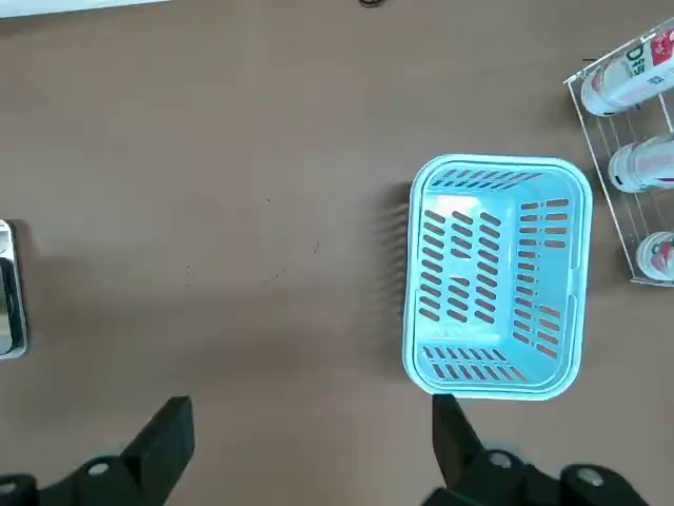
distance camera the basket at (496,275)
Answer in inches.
Looks like 23.7in.
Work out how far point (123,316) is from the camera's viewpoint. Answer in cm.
61.1cm or so.
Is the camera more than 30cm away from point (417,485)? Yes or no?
Yes.
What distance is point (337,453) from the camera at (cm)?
Approximately 62.1cm.
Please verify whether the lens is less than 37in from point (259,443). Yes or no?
Yes.
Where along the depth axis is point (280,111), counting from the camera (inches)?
Around 23.3in.
